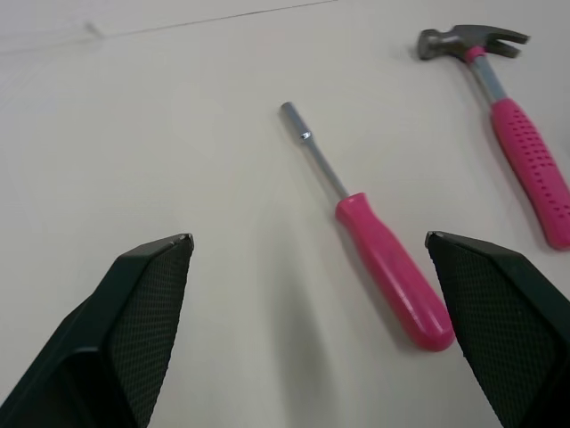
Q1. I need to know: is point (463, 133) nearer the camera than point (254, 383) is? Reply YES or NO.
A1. NO.

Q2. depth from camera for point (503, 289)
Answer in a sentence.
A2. In this image, the depth of point (503, 289) is roughly 6.7 cm.

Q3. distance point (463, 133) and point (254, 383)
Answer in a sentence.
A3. The actual distance between point (463, 133) and point (254, 383) is close to 20.2 cm.

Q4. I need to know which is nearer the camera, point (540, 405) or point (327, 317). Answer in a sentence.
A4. Looking at point (540, 405) and point (327, 317), the camera sits closer to point (540, 405).

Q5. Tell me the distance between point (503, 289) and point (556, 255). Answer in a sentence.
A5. A string stretched from point (503, 289) to point (556, 255) would measure 15.6 cm.

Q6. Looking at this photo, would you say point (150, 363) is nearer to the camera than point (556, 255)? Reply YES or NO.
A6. YES.

